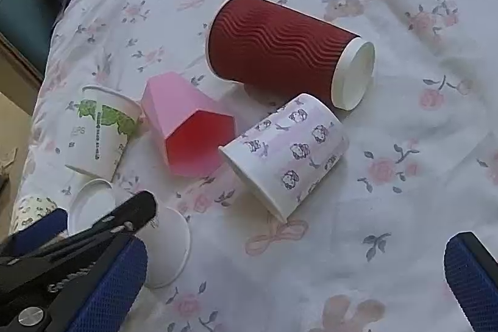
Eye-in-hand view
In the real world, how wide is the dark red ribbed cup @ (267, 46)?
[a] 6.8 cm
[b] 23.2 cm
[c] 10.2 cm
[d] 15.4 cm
a
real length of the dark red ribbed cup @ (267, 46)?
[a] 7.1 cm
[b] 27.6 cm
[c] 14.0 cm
c
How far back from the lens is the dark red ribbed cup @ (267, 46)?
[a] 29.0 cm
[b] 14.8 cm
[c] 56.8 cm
a
